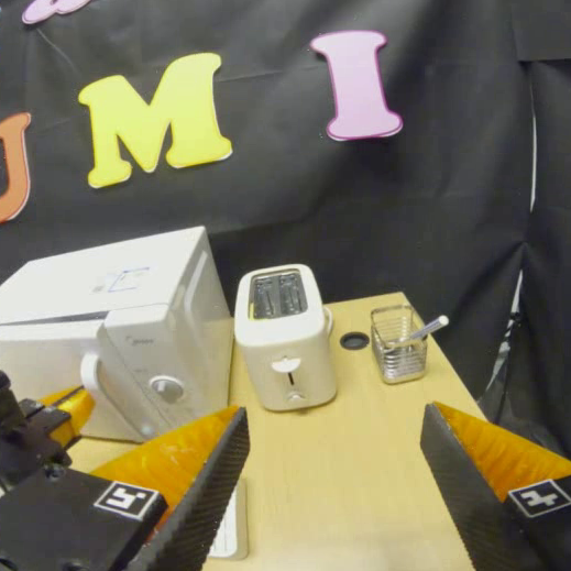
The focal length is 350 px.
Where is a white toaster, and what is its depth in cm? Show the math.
Pixel: (281, 315)
Edges: (236, 341), (329, 334)
Span in the image = √((329 − 236)² + (341 − 334)²) = 93 px
Actual span ≈ 12.1 cm
Depth = focal length × actual span / span in the image = 350 × 12.1 / 93 = 45.5 cm
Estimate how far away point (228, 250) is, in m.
0.797
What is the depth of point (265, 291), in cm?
54.7
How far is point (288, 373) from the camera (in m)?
0.446
